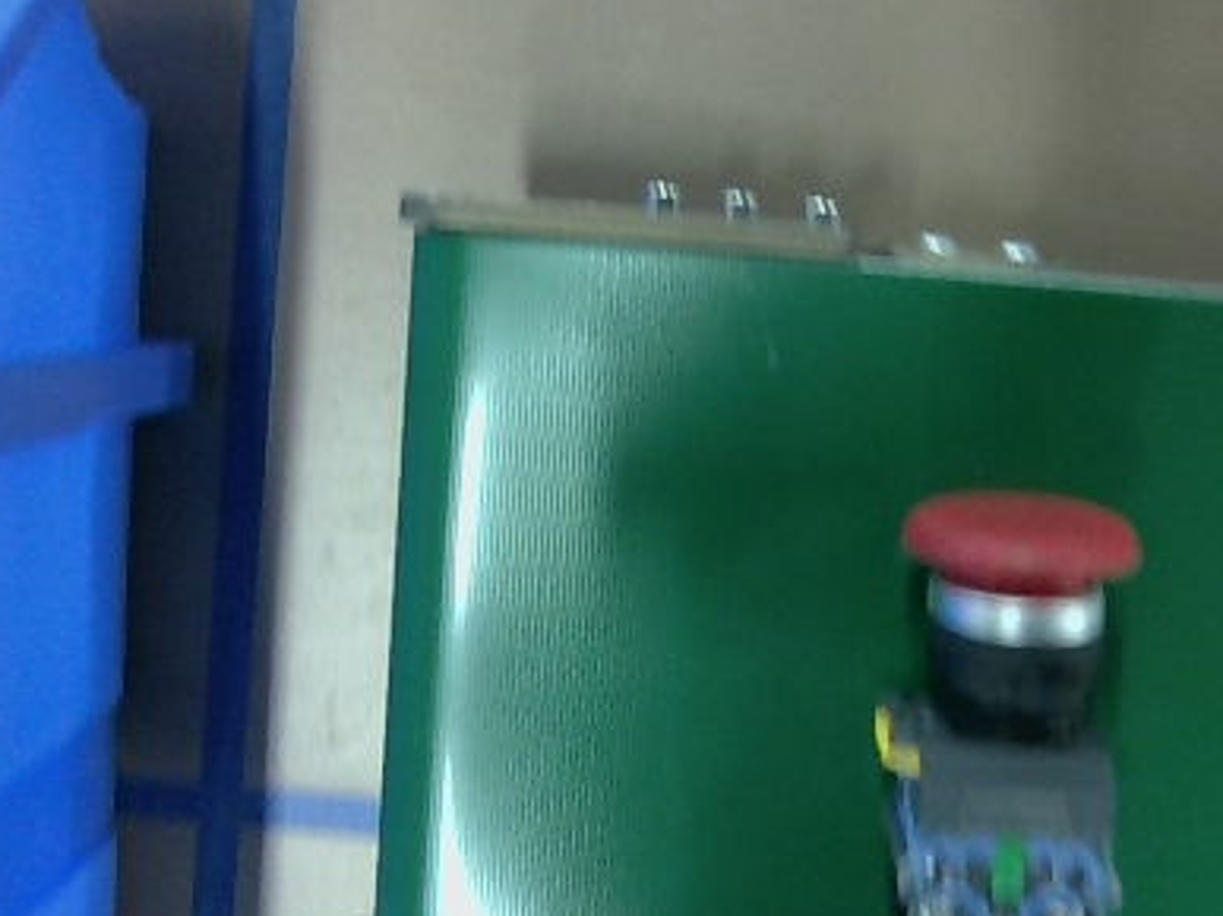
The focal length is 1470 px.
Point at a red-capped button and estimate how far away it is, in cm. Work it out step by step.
Location: (987, 538)
Opposite edges: (904, 537), (1138, 551)
Size in pixels = sqrt((1138 - 904)^2 + (551 - 537)^2) = 234 px
Physical size: about 4.1 cm
Distance from the camera = focal length * physical size / size in pixels = 1470 * 4.1 / 234 = 25.8 cm
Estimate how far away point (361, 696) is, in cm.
34.0
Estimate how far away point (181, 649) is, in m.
0.339
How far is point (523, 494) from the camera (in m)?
0.264
